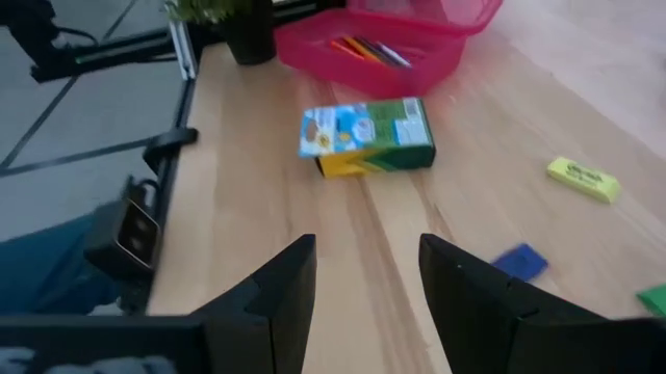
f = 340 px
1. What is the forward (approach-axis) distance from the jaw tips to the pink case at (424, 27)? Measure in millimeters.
379
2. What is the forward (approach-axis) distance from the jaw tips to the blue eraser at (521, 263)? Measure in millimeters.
94
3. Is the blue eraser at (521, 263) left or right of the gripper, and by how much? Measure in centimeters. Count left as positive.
-11
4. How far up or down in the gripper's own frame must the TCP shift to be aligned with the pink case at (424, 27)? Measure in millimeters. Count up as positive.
97
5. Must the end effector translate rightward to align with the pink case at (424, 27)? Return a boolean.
true
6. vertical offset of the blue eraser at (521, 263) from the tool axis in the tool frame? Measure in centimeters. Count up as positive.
-7
